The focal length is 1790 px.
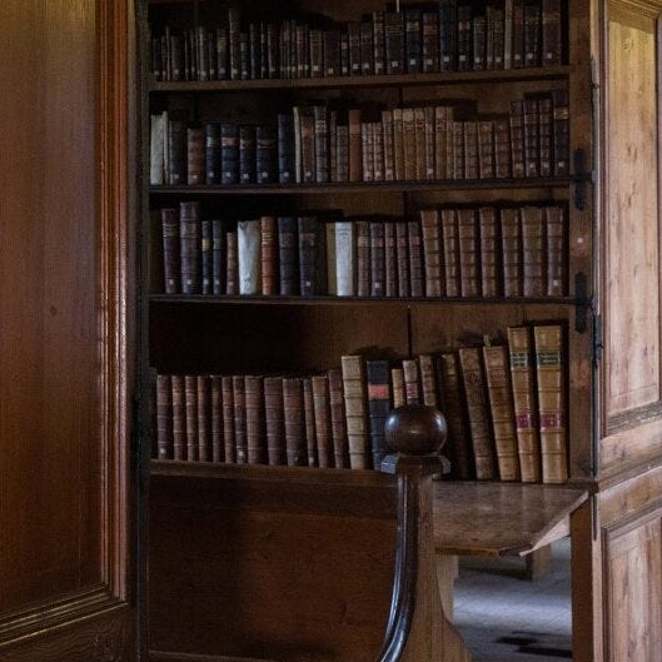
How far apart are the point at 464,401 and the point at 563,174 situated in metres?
0.66

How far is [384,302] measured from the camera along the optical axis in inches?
191

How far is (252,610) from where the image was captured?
191 inches

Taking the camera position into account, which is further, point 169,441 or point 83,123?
point 169,441

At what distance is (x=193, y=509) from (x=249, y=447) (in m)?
0.23

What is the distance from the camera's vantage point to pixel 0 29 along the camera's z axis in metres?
2.48

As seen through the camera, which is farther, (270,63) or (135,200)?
(270,63)

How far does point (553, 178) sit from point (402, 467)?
157 centimetres

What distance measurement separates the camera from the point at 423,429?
10.7ft

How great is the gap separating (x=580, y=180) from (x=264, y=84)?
100 cm

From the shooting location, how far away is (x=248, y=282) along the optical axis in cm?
504

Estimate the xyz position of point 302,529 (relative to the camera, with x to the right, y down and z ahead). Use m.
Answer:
(-0.08, 0.53, 4.80)

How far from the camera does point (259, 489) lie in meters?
4.86

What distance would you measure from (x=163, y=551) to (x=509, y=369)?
1094 mm

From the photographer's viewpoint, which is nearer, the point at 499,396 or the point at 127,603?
the point at 127,603

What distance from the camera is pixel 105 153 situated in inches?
106

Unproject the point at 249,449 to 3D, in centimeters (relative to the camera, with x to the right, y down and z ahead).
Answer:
(-22, 32, 493)

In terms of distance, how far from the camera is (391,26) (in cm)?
489

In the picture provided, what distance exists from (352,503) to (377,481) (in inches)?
3.5

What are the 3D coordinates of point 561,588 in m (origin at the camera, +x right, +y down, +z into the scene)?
(0.95, 1.06, 7.49)

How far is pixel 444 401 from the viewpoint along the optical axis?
482 centimetres
